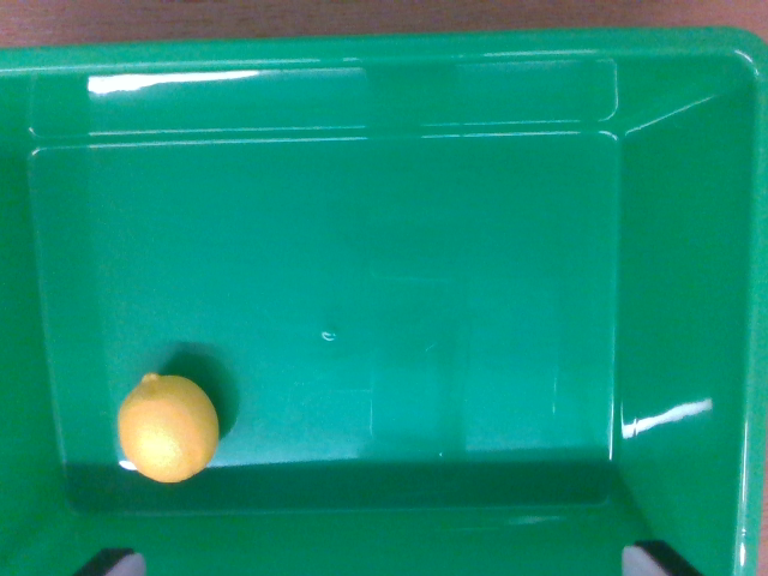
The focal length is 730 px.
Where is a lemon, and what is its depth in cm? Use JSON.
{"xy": [166, 420], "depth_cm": 40.3}
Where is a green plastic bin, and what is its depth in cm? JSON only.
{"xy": [454, 270], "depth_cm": 43.9}
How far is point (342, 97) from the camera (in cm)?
35.8
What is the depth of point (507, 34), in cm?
28.5
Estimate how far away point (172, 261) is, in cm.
44.4
